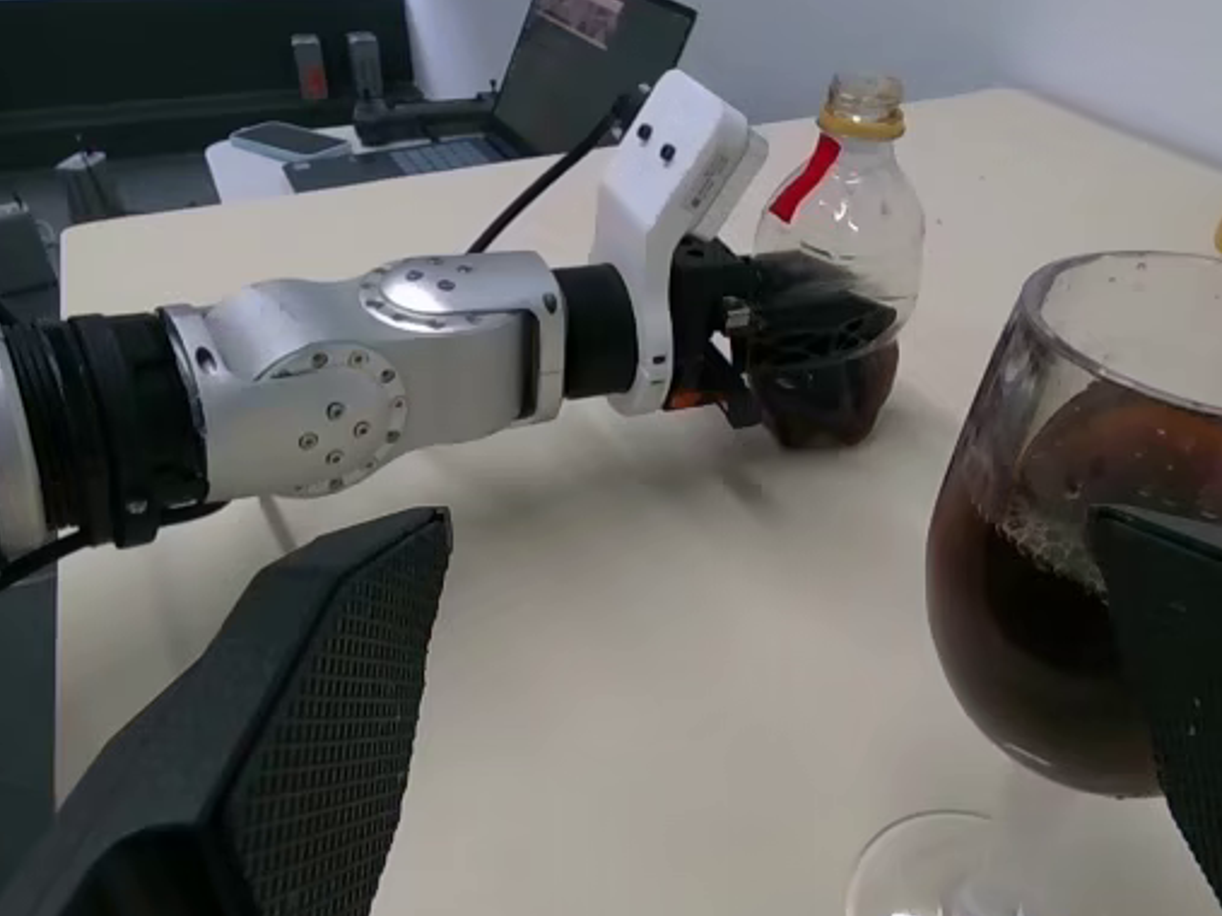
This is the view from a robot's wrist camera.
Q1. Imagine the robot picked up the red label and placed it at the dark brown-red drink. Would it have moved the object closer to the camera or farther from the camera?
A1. closer

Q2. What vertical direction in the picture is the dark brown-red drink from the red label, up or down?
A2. down

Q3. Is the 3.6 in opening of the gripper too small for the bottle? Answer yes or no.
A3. no

